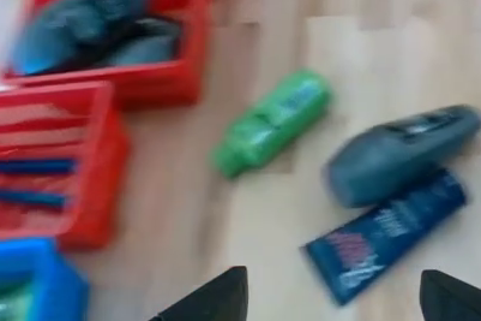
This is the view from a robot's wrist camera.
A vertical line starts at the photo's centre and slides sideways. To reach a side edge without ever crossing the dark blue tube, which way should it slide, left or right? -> left
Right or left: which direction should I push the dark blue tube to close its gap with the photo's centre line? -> left
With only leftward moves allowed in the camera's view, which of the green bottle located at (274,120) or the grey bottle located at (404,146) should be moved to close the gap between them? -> the grey bottle
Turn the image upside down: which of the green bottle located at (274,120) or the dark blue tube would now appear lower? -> the green bottle
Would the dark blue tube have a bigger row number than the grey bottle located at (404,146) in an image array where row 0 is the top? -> yes
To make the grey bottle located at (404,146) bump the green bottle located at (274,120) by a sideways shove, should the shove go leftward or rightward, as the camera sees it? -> leftward
